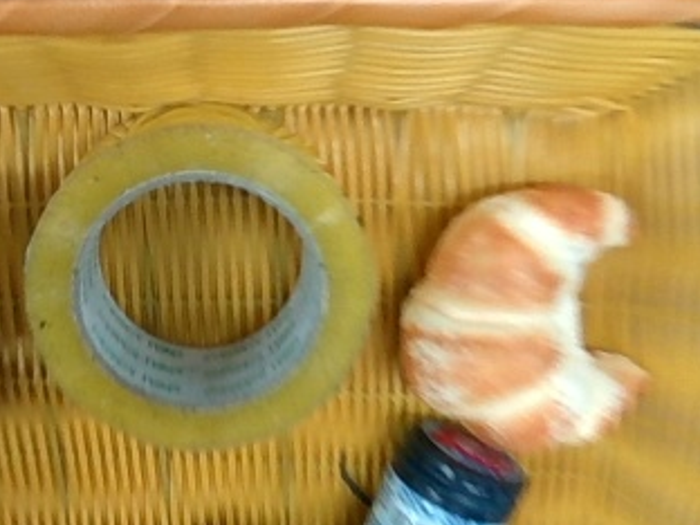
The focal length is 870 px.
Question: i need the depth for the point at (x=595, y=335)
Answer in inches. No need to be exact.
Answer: Roughly 13 inches from the viewpoint.

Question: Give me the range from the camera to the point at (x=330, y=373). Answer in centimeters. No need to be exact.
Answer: 29 centimeters.

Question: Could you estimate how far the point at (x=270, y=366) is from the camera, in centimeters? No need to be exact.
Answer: Estimated at 30 centimeters.

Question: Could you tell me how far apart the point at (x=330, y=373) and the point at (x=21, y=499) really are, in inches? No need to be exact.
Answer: Just about 6 inches.

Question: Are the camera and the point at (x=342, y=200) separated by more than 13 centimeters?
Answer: Yes.

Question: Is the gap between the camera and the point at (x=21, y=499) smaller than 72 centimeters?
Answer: Yes.

